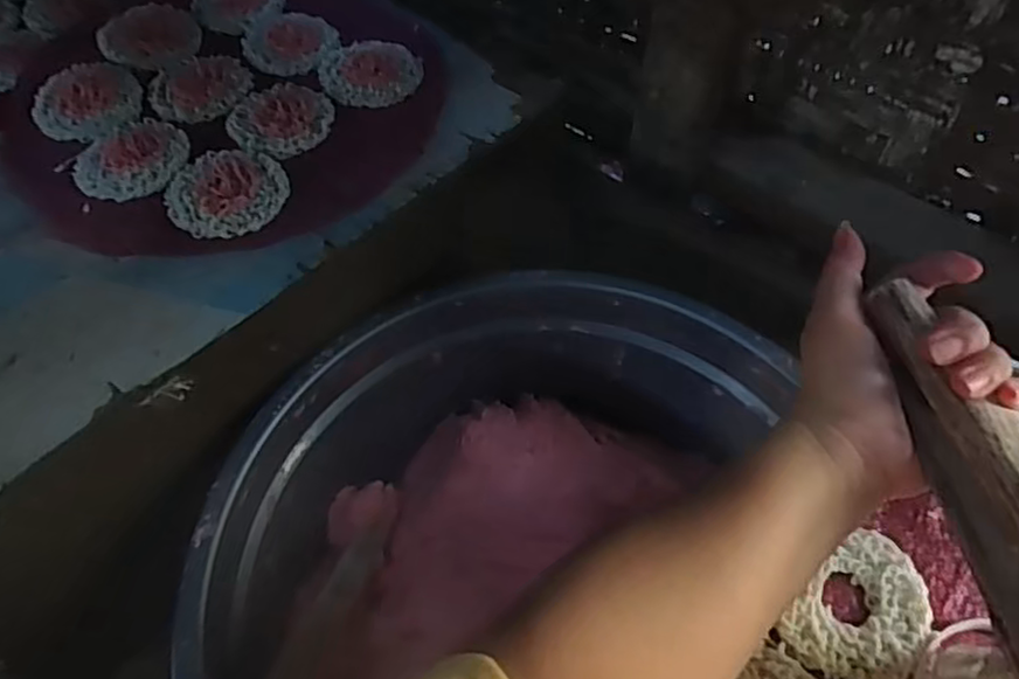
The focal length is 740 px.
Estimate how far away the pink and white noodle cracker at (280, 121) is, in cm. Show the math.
Edge pixels: (226, 120), (334, 120)
Real size ~ 8.2 cm
Apparent size = 334 - 226 = 108 px
Depth = focal length * real size / apparent size = 740 * 8.2 / 108 = 56.2 cm
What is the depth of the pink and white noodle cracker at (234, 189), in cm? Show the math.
Edge pixels: (164, 193), (290, 192)
Real size ~ 8.7 cm
Apparent size = sqrt((290 - 164)**2 + (193 - 192)**2) = 126 px
Depth = focal length * real size / apparent size = 740 * 8.7 / 126 = 51.1 cm
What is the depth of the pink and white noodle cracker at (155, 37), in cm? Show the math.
Edge pixels: (103, 55), (195, 19)
Real size ~ 8.3 cm
Apparent size = sqrt((195 - 103)**2 + (55 - 19)**2) = 99 px
Depth = focal length * real size / apparent size = 740 * 8.3 / 99 = 62.0 cm
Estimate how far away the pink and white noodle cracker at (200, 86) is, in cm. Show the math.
Edge pixels: (148, 100), (253, 79)
Real size ~ 8.4 cm
Apparent size = sqrt((253 - 148)**2 + (100 - 79)**2) = 107 px
Depth = focal length * real size / apparent size = 740 * 8.4 / 107 = 58.1 cm
